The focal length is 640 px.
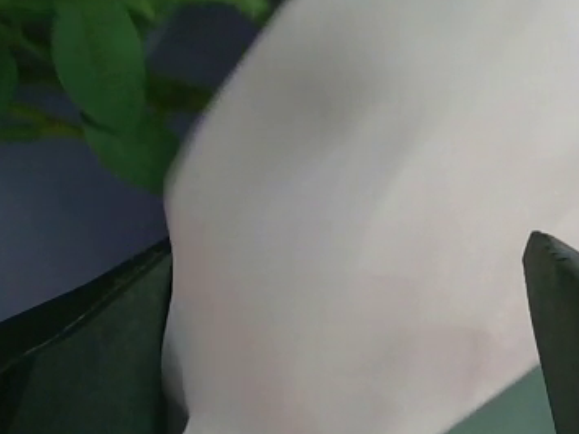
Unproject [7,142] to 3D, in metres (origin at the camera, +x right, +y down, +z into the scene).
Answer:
(-0.068, -0.018, 0.160)

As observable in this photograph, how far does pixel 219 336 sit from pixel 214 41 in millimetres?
78

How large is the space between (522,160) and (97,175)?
0.411 feet

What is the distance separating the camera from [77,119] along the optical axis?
0.162 metres

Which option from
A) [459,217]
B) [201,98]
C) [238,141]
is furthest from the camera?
[459,217]

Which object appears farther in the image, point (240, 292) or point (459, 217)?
point (459, 217)

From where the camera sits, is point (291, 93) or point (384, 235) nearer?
point (291, 93)

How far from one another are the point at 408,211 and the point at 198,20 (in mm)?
76

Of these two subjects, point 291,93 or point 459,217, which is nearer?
point 291,93

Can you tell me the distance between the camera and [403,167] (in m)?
0.165

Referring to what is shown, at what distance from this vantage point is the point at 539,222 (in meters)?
0.211

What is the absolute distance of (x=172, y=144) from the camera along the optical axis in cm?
15.5

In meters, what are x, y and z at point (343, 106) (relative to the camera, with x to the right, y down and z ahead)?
(0.013, -0.026, 0.148)

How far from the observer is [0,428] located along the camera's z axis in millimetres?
78

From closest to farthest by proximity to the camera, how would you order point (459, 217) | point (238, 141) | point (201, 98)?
point (238, 141), point (201, 98), point (459, 217)

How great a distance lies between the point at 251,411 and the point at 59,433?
0.250 ft

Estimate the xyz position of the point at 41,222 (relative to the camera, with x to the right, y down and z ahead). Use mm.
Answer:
(-64, 1, 173)

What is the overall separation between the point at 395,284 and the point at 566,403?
67 mm

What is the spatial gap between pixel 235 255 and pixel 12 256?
0.064 metres

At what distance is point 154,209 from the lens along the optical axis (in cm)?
18.7

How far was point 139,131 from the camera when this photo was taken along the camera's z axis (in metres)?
0.148

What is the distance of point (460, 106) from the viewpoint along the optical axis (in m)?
0.168

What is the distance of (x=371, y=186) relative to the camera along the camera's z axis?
161 mm
